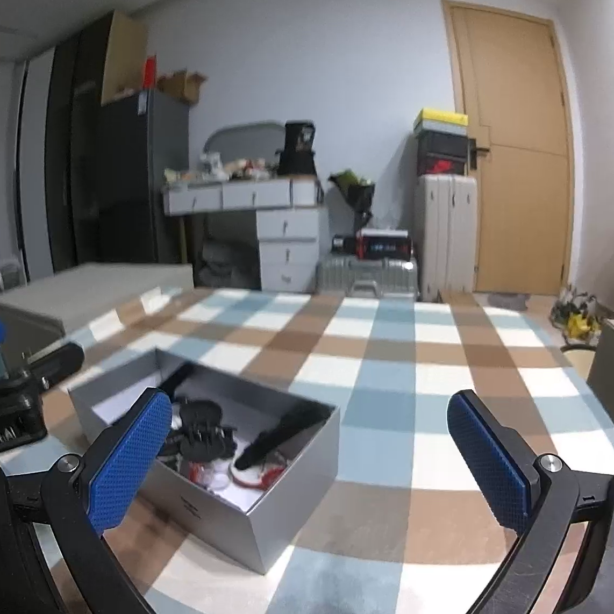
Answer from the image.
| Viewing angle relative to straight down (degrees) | 71 |
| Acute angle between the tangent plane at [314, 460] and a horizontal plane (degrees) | 89 |
